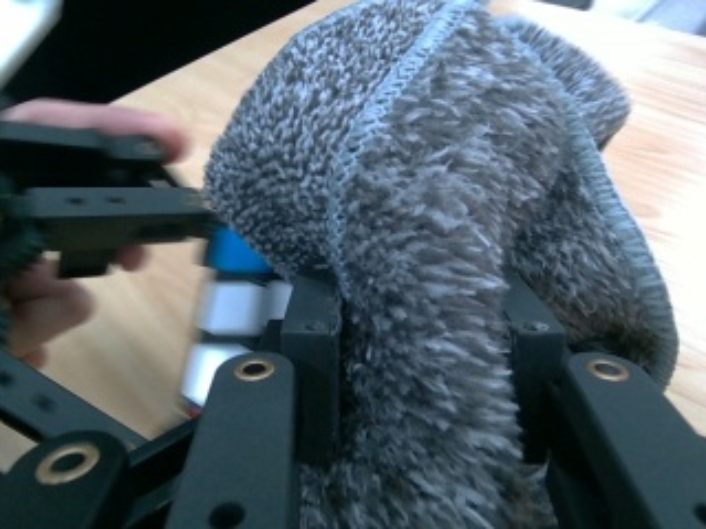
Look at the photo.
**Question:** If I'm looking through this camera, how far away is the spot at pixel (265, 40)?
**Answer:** 0.487 m

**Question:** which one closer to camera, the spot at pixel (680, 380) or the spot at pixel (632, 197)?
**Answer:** the spot at pixel (680, 380)

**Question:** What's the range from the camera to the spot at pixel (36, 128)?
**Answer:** 0.135 m

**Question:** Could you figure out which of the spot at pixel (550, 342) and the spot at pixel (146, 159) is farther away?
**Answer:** the spot at pixel (146, 159)

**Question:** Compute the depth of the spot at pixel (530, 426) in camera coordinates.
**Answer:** 0.073 m

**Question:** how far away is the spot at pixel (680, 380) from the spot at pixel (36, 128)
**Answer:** 0.266 m

